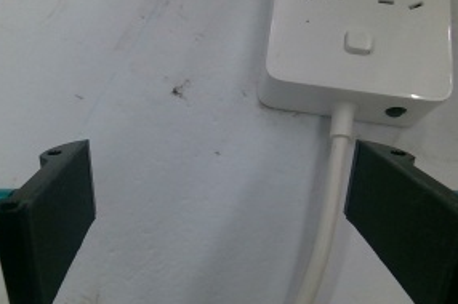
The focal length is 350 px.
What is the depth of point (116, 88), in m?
0.204
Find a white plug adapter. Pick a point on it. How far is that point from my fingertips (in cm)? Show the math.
Where the fingertips would meet: pixel (218, 179), depth ≈ 11.4 cm
White plug adapter: pixel (359, 47), depth ≈ 16.5 cm
Ahead = object depth − fingertip depth = 16.5 − 11.4 = 5.1 cm
Right of the fingertips ≈ 7.2 cm
Down from the fingertips ≈ -6.0 cm
Total distance = √(ahead² + right² + down²) = √(5.1² + 7.2² + (-6.0)²) = 10.7 cm
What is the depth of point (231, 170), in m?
0.184
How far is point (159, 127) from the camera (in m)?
0.195
